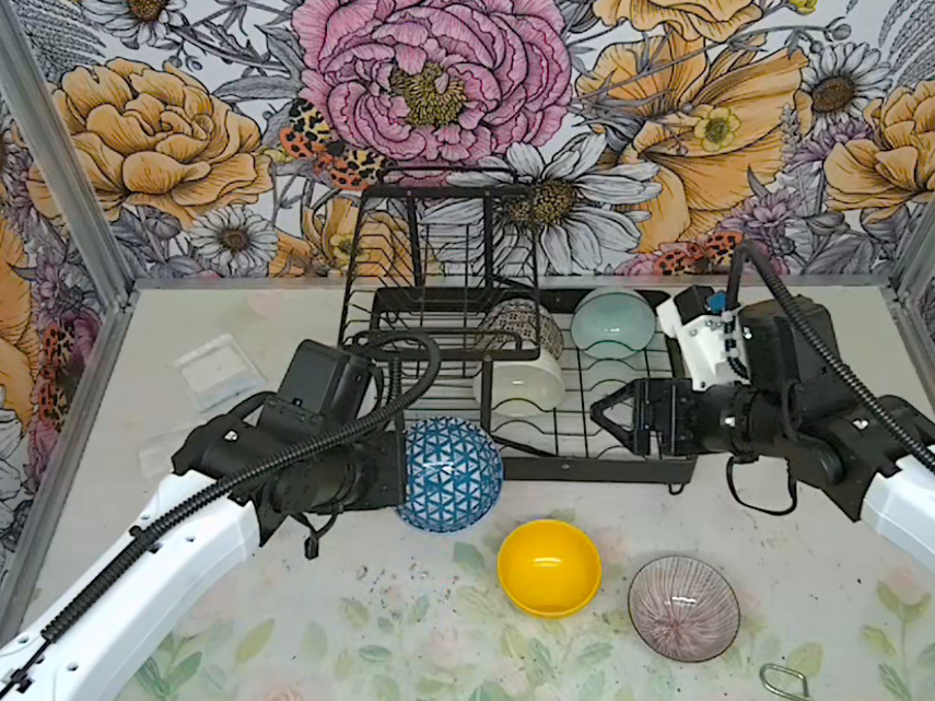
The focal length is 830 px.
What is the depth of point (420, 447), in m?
0.84
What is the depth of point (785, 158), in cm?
112.1
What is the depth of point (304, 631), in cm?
90.1
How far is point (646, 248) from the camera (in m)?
1.24
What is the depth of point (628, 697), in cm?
85.8
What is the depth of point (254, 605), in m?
0.92
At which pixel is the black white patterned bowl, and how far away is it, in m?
(534, 329), 0.855 m
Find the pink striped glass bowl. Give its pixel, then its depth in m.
(681, 607), 0.907 m
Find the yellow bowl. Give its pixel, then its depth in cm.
(550, 569), 92.1 cm
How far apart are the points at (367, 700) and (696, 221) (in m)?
0.78
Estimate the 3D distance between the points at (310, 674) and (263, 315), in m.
0.54
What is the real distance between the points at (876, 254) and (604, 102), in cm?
51.6
